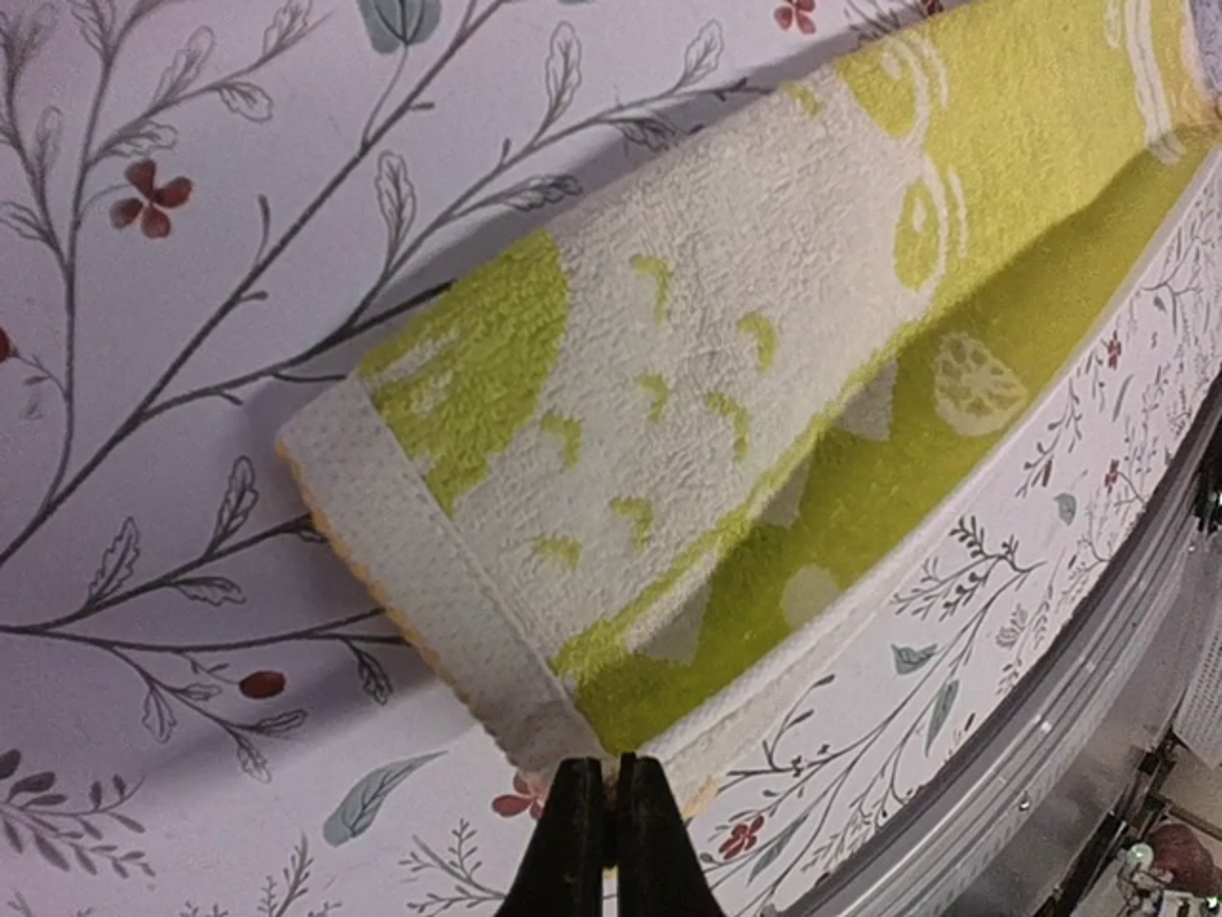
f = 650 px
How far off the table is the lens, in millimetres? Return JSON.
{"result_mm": 101}
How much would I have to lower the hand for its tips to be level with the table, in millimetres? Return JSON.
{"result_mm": 31}
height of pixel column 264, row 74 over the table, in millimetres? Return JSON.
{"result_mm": 0}
